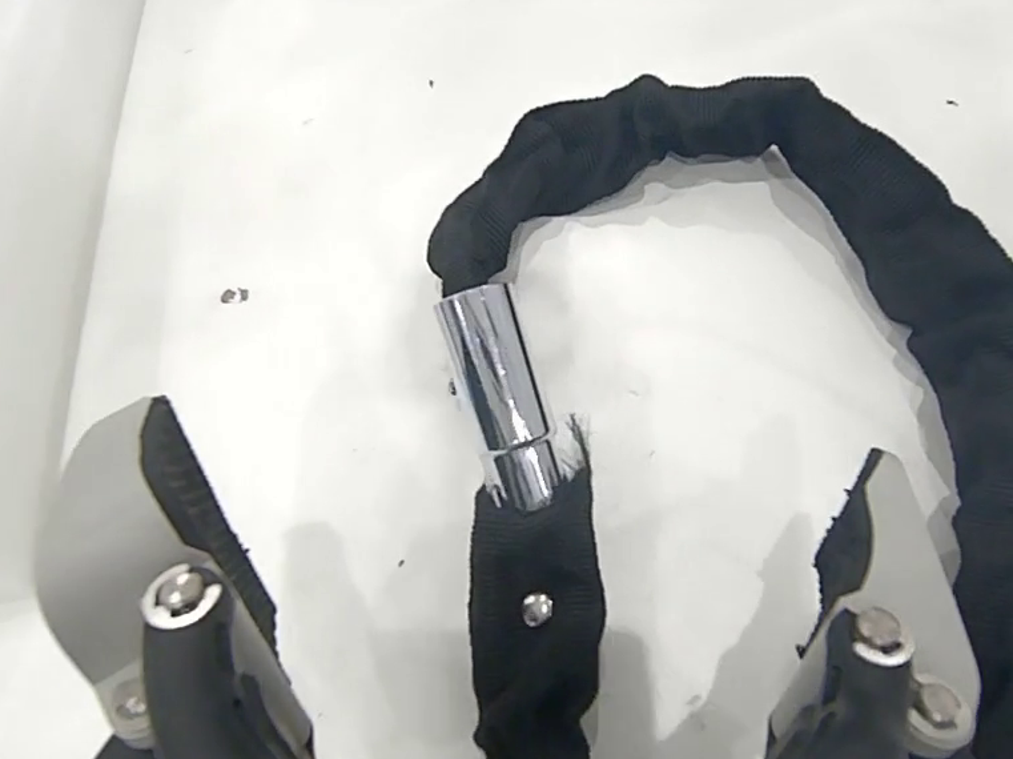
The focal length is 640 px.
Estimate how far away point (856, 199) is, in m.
0.16
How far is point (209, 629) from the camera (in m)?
0.08
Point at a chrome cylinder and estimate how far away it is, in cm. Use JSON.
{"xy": [497, 389], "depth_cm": 13.3}
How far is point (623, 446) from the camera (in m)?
0.16
